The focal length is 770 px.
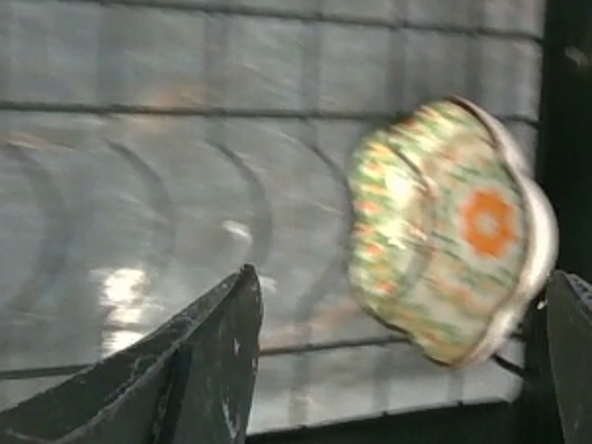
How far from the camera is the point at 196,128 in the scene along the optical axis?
293 mm

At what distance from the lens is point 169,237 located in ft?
0.974

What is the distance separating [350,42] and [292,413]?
0.153 metres

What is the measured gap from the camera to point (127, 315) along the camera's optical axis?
0.983 feet

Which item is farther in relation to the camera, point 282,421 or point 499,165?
point 282,421

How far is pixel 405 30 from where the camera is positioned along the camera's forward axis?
30.7 cm

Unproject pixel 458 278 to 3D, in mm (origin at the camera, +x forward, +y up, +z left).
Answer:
(313, -24, -68)

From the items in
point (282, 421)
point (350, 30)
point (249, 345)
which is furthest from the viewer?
point (282, 421)

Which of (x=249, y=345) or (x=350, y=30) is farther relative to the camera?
(x=350, y=30)

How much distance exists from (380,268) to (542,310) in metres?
0.072

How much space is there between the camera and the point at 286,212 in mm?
308

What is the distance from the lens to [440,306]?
1.020 feet

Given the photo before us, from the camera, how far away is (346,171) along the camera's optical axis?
1.023ft

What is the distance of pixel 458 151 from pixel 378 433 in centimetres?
12.2

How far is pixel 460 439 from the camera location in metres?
0.319

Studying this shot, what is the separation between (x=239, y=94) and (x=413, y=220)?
88 mm

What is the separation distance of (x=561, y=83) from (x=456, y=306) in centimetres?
10.1

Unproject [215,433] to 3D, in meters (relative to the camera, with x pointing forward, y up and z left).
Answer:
(0.118, -0.031, 0.011)

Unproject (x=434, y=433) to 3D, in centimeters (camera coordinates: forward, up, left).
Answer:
(32.3, -8.9, -5.9)

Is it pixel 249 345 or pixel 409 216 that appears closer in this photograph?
pixel 249 345

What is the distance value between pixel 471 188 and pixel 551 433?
0.337 ft

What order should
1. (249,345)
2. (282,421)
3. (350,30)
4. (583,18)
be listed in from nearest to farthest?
1. (249,345)
2. (583,18)
3. (350,30)
4. (282,421)

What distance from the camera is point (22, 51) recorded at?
0.906 ft
